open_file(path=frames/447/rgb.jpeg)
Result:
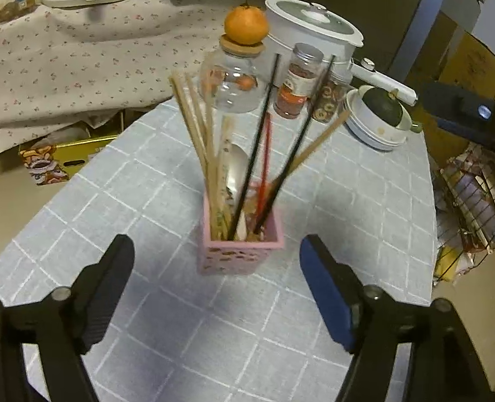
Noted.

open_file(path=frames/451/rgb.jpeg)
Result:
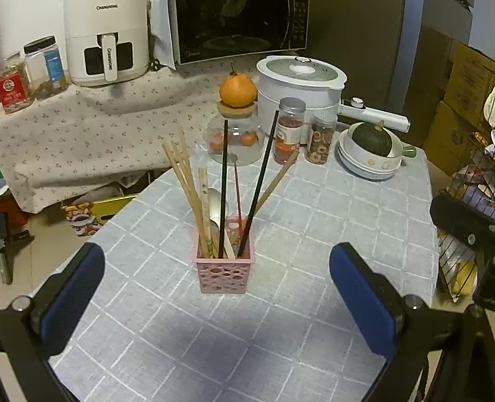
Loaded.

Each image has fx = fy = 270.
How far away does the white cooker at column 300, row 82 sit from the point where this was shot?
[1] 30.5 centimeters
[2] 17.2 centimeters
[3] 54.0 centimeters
[3]
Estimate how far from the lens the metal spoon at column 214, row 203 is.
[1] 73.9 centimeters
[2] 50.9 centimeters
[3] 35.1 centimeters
[3]
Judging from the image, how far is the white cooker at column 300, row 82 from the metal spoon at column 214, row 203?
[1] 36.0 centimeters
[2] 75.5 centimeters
[1]
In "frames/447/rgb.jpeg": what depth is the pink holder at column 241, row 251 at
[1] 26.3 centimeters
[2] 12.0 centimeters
[1]
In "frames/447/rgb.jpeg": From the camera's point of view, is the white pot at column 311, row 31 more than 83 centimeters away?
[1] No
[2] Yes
[1]
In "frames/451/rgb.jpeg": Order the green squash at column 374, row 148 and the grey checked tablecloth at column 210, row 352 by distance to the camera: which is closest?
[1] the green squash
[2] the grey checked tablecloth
[2]
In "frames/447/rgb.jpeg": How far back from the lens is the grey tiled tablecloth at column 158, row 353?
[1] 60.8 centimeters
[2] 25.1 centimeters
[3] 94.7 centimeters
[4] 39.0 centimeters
[2]
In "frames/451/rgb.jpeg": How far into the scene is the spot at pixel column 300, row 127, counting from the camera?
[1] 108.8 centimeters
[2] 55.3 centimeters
[2]
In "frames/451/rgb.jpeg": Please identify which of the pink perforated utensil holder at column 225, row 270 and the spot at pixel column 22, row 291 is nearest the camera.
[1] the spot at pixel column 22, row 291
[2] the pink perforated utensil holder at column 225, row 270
[2]
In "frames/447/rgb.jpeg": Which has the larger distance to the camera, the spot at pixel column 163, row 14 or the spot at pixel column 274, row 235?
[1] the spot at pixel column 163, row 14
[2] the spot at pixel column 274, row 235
[1]
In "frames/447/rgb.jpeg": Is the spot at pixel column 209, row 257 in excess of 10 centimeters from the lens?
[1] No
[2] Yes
[2]
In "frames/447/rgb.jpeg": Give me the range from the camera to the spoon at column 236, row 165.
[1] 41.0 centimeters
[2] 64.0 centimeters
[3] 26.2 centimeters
[3]
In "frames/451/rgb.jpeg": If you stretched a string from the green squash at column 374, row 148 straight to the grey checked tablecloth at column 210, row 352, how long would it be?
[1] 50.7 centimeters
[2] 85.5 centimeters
[1]
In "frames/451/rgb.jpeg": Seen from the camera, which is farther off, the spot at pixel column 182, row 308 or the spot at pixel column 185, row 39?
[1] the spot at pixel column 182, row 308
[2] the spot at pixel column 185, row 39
[2]
